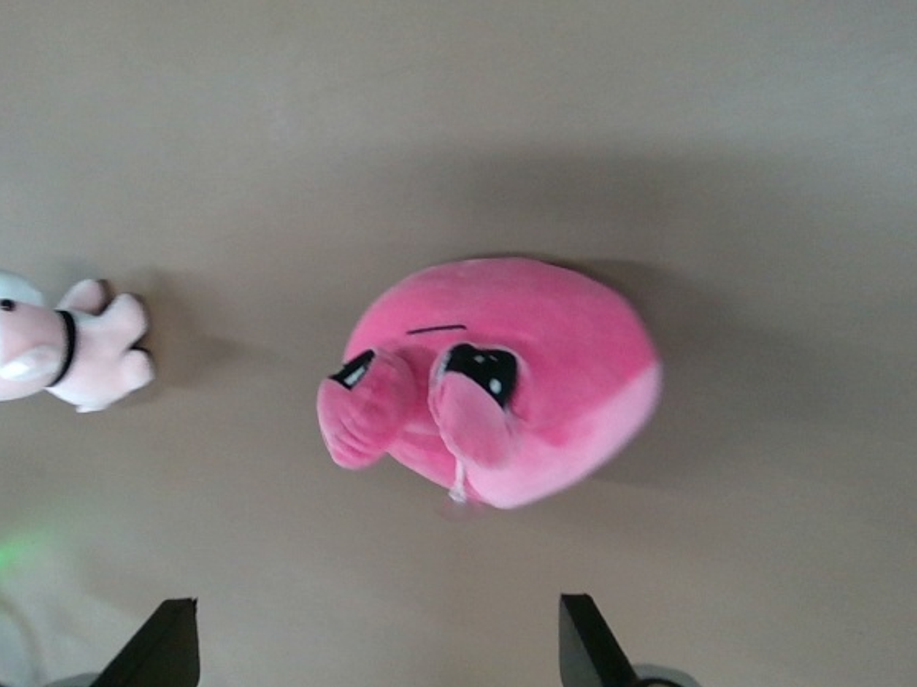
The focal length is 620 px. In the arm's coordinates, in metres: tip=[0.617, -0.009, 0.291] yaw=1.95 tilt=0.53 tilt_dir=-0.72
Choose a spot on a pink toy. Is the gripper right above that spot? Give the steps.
Pink toy: pixel (502, 376)
Where the gripper would land: (533, 421)
Offset right in the picture ≈ -0.012 m
Offset up in the picture ≈ 0.025 m
Picture right, in the arm's axes = (cos(yaw), sin(yaw)) = (cos(1.95), sin(1.95)) = (-0.370, 0.929)
Picture up, in the arm's axes = (-sin(yaw), cos(yaw)) = (-0.929, -0.370)
Move = offset right × picture right + offset up × picture up = -0.012 × (-0.370, 0.929) + 0.025 × (-0.929, -0.370) = (-0.019, -0.020) m
New position = tip + move = (0.617, -0.009) + (-0.019, -0.020) = (0.598, -0.029) m
Distance to move = √((-0.019)² + (-0.020)²) = 0.028 m
Lined up (within 0.02 m)? 0.028 ≥ 0.02, so no
